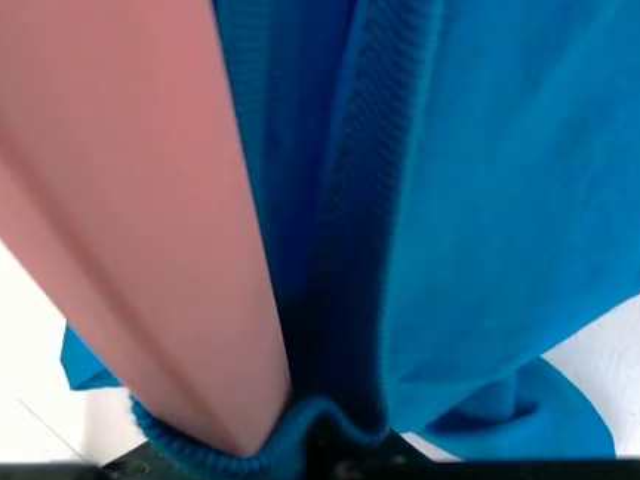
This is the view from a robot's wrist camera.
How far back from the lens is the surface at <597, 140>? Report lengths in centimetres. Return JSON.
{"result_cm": 13.9}
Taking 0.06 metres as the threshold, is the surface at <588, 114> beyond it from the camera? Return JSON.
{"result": true}
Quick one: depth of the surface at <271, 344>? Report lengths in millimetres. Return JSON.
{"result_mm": 74}
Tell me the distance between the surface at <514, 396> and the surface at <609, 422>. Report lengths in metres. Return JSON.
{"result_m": 0.032}
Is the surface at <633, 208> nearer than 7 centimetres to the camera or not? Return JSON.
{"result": false}
